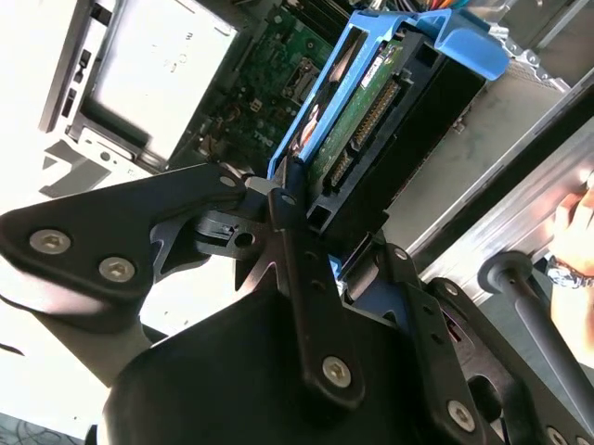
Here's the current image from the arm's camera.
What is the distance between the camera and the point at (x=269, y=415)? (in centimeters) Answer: ~6.1 centimeters
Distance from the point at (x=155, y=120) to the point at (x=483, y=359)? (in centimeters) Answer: ~29.3 centimeters
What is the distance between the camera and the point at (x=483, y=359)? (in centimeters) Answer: ~10.2 centimeters
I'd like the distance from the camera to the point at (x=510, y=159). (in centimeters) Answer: ~30.3 centimeters
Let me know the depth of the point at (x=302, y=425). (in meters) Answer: ~0.062 meters
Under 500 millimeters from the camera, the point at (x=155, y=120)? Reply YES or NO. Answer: YES
